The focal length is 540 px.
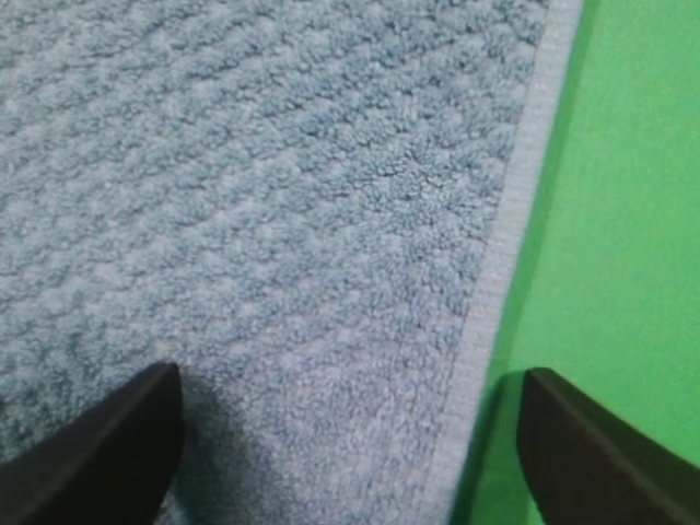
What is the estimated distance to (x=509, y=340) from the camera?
128 millimetres

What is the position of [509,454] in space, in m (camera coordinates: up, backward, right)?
(-0.048, -0.126, 0.037)

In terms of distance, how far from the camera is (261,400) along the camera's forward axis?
124 millimetres

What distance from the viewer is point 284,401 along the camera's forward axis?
12.4 cm

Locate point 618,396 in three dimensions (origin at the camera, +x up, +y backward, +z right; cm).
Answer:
(-3.5, -12.8, 6.3)

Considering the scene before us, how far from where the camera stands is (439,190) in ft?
0.408

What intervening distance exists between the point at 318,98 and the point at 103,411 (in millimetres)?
79

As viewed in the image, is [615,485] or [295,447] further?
[295,447]

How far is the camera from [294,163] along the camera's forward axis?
12.6 cm

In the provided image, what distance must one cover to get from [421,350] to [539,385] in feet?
0.088

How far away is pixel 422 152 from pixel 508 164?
2.0 centimetres

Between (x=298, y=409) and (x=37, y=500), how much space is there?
6.2cm

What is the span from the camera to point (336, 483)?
0.123m

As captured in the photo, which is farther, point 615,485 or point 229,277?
point 229,277

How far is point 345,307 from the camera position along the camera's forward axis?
0.407 ft

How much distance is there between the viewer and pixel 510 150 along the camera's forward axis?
4.88 inches

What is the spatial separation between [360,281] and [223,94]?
0.055 metres

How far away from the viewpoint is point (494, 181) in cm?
12.4

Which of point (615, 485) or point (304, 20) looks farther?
point (304, 20)

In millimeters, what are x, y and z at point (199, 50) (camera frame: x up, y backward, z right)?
(47, -128, -35)

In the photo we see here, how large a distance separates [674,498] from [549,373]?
4.2cm
